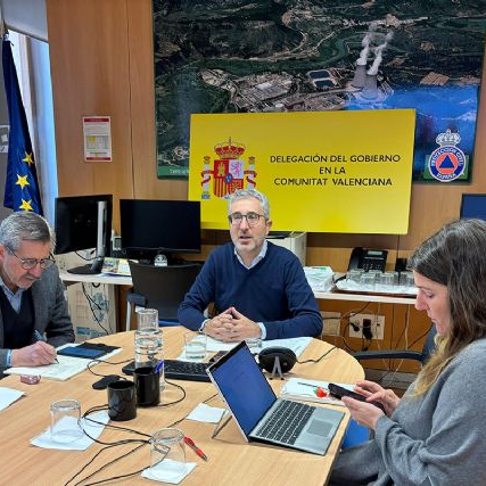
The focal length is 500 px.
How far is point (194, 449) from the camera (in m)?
1.25
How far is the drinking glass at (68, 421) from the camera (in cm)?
134.1
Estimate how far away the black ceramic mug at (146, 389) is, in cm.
147.8
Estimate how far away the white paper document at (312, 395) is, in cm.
156.2
